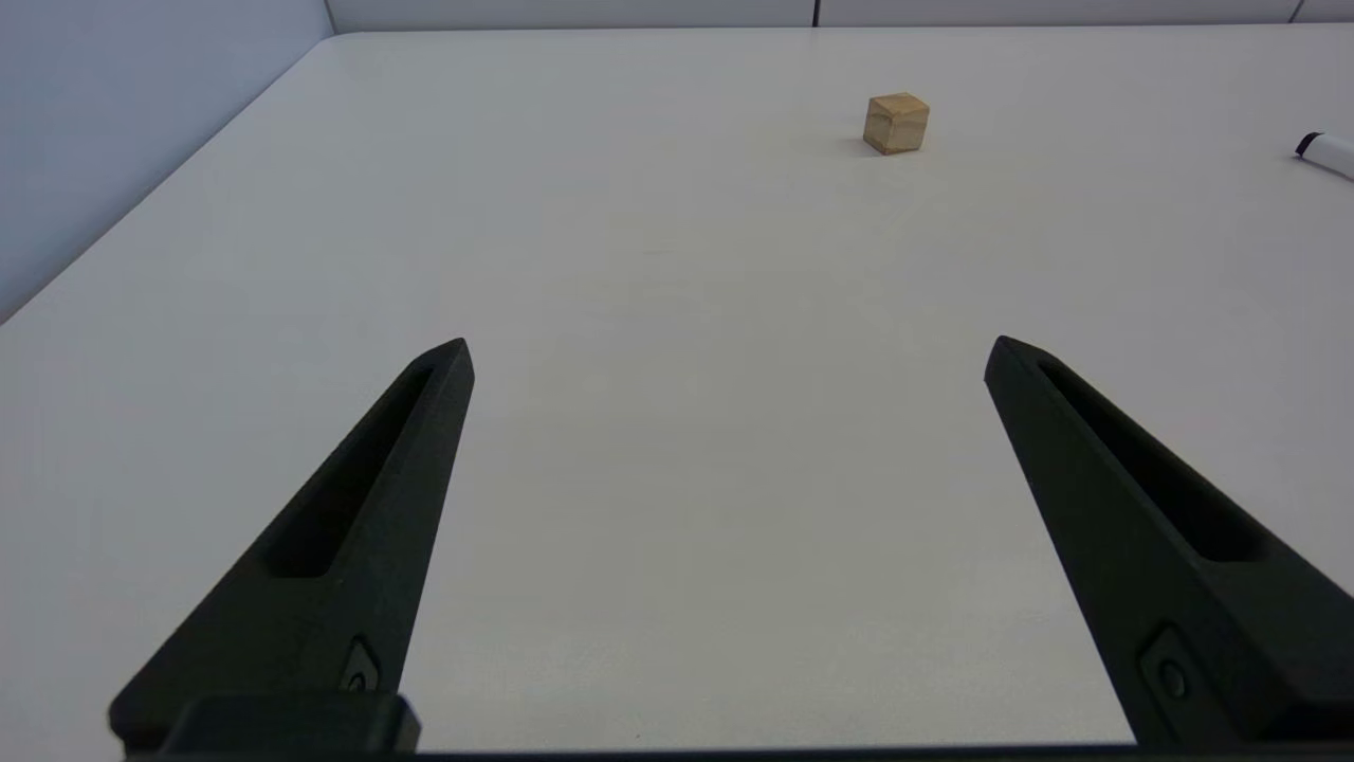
> How wide should I open the fingers to get around the cube seen at <895, 118>, in cm? Tell me briefly.
Around 3.3 cm across.
> How far does the camera sit from the cube seen at <895, 118>, in cm? Tell me briefly.
Close to 38.1 cm.
